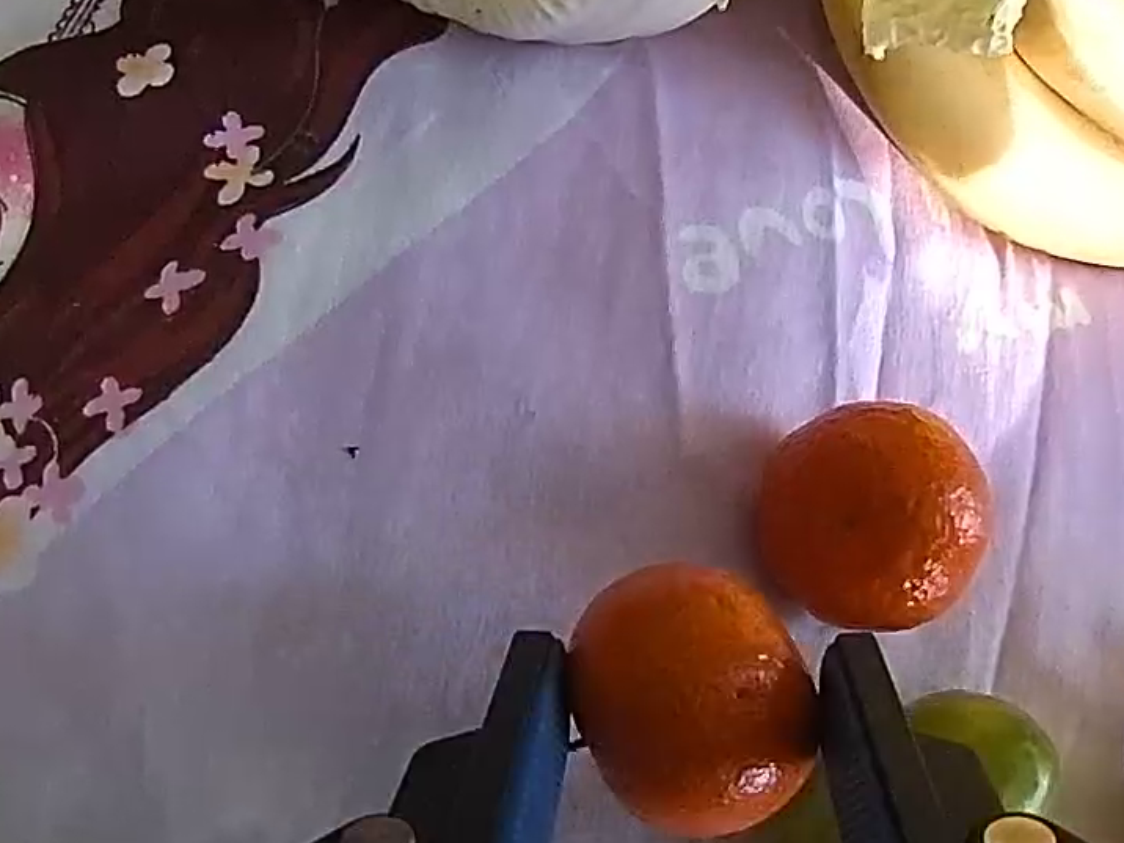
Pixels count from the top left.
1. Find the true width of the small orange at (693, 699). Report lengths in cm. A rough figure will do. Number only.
3
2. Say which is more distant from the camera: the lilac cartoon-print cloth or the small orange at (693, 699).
lilac cartoon-print cloth
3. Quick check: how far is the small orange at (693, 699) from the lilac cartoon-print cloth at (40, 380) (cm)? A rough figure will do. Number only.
12
